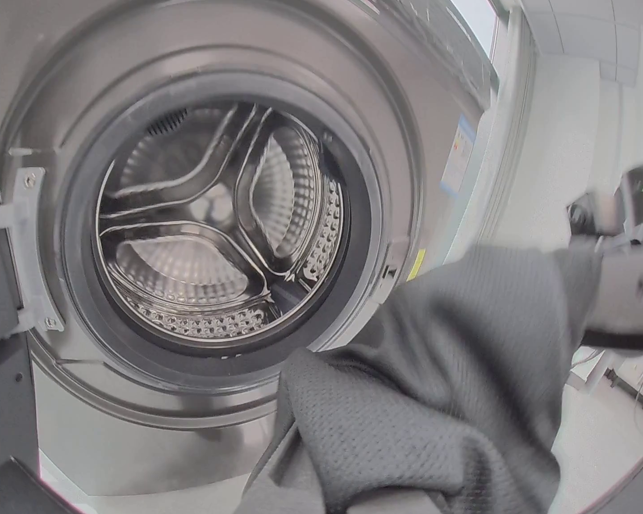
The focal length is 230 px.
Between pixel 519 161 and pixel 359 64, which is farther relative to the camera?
pixel 519 161

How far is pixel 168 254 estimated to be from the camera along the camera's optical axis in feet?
1.349

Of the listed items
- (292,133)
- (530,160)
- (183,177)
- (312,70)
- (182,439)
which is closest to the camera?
(312,70)

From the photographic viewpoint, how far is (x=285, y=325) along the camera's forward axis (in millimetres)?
329

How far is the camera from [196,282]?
461 mm

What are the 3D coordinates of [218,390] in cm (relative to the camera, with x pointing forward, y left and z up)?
(23.2, 12.3, -15.3)

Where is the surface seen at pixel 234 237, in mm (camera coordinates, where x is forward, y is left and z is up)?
(471, 181, 42)

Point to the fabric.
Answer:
(453,381)

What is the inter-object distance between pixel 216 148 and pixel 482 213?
182.4 centimetres

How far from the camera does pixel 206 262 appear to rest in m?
0.461

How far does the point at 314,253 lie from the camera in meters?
0.563

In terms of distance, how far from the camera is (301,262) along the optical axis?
23.15 inches

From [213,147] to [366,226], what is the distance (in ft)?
1.039

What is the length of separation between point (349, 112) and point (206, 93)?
4.86 inches

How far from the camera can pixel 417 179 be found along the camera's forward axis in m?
0.269

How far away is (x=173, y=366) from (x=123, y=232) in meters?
0.306

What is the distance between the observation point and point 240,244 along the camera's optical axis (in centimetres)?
48.4

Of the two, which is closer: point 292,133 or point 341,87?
point 341,87
